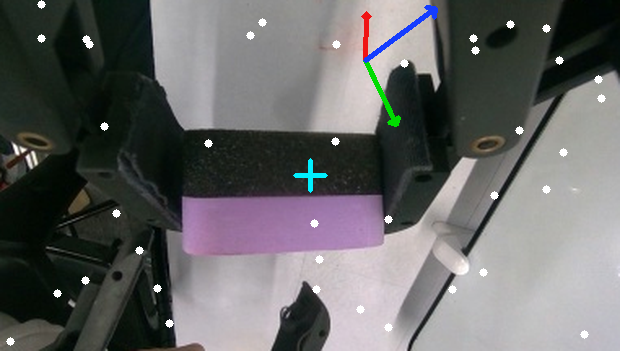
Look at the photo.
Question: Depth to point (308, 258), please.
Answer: About 26.0 cm

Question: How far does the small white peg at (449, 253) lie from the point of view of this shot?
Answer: About 19.6 cm

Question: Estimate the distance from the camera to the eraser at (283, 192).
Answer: About 9.6 cm

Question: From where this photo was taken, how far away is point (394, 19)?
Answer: About 16.6 cm

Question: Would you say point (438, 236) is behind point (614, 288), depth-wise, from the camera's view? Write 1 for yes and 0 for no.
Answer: 1

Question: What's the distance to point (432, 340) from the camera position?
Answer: About 22.6 cm

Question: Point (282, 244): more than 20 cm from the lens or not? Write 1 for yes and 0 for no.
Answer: 0

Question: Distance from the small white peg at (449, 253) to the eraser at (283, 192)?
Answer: About 13.6 cm

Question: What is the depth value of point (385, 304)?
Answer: About 26.9 cm

